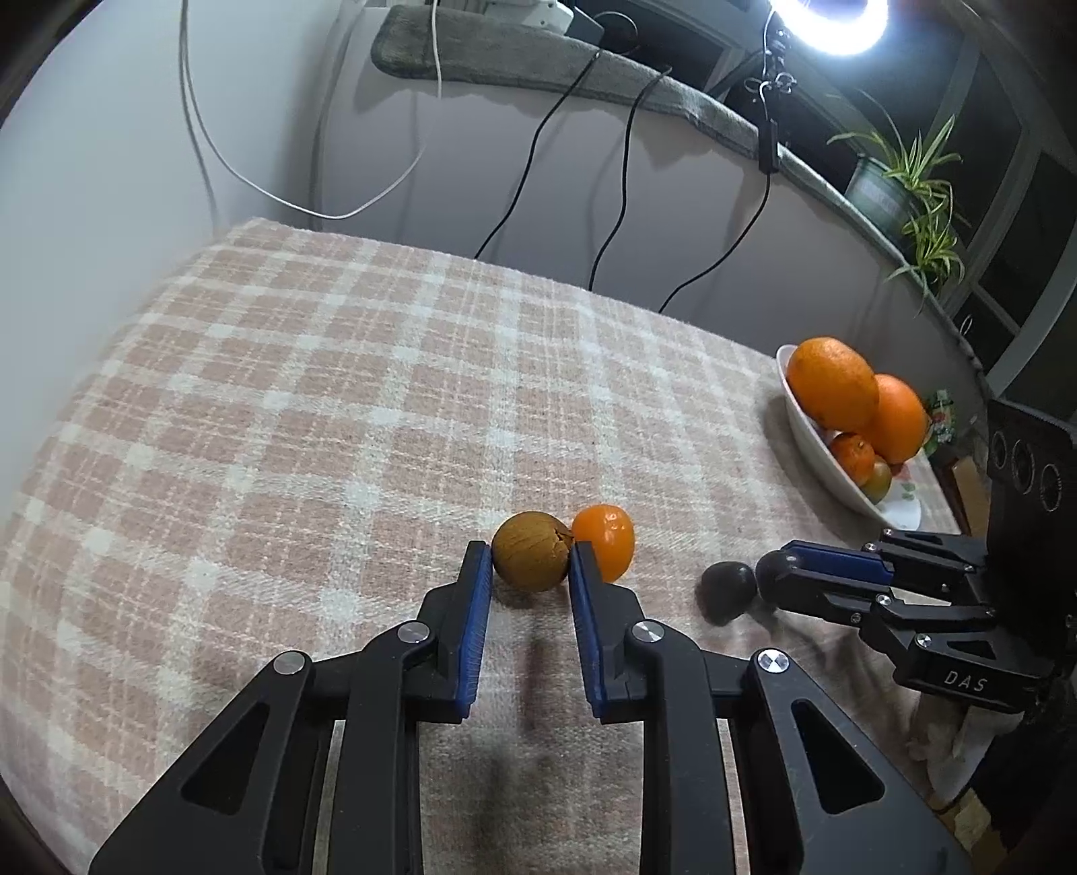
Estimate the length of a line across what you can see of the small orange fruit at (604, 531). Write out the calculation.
True span ≈ 2.5 cm
Opposite edges: (587, 507), (629, 566)
Span in pixels = √((629 − 587)² + (566 − 507)²) = 72 px
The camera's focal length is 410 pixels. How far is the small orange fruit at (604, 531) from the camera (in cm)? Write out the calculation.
Depth = focal length × true span ÷ span in pixels = 410 × 2.5 ÷ 72 = 14.2 cm
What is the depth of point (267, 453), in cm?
12.8
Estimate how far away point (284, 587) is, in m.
0.10
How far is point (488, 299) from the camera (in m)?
0.23
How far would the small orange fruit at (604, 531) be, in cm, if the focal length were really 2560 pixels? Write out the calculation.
Depth = focal length × true span ÷ span in pixels = 2560 × 2.5 ÷ 72 = 88.9 cm
